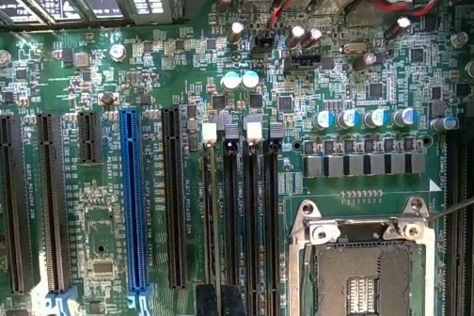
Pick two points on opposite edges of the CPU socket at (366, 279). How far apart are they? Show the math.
Physical size ≈ 7.8 cm
Edges: (288, 280), (434, 279)
Size in pixels = √((434 − 288)² + (280 − 279)²) = 146 px
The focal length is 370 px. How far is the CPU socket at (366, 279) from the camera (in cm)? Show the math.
Depth = focal length × physical size / size in pixels = 370 × 7.8 / 146 = 19.8 cm
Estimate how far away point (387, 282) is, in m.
0.193
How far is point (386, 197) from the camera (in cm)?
19.1
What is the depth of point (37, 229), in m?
0.194
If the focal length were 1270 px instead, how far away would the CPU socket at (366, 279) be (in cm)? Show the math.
Depth = focal length × physical size / size in pixels = 1270 × 7.8 / 146 = 67.8 cm
